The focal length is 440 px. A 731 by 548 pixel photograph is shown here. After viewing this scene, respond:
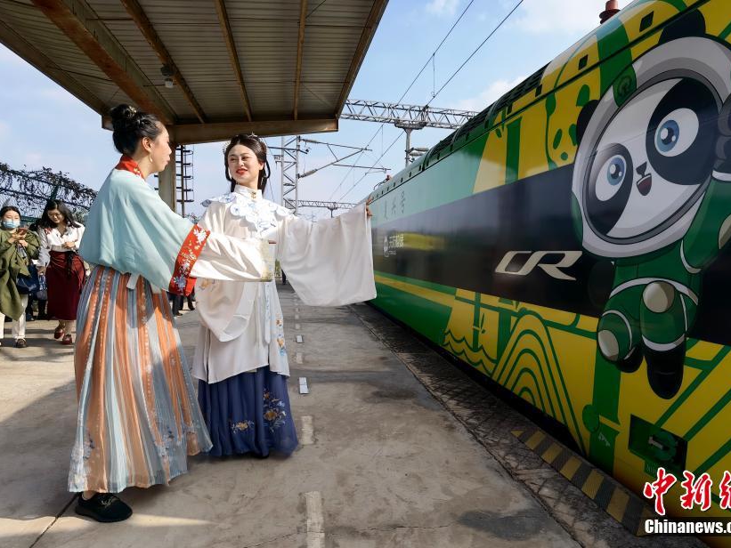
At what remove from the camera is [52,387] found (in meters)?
3.93

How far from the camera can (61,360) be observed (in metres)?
4.89

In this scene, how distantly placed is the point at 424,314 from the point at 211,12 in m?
4.60

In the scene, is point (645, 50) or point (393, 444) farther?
point (393, 444)

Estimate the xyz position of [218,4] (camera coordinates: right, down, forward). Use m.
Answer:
(-1.72, -3.17, 5.30)

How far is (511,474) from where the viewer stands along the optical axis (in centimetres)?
244

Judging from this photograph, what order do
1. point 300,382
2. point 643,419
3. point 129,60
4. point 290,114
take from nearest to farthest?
1. point 643,419
2. point 300,382
3. point 129,60
4. point 290,114

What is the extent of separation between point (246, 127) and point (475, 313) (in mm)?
8227

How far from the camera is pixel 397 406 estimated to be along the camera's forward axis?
3593 mm

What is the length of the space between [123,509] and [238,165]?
1796 millimetres

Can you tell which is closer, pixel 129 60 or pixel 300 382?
pixel 300 382

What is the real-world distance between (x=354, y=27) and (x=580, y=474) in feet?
19.3

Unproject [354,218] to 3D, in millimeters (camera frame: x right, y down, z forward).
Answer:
(-63, -341, 2728)

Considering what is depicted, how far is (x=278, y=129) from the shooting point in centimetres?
999

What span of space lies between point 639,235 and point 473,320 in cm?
197

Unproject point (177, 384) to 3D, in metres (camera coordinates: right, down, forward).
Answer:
(-0.96, 0.57, 2.31)

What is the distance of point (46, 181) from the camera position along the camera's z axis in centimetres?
828

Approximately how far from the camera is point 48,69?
23.5 feet

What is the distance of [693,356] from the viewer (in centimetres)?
166

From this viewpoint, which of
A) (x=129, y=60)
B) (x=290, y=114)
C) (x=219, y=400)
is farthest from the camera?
(x=290, y=114)

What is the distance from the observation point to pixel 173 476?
2.21 m

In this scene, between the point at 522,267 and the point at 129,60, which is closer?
the point at 522,267

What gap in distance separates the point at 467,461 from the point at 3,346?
224 inches
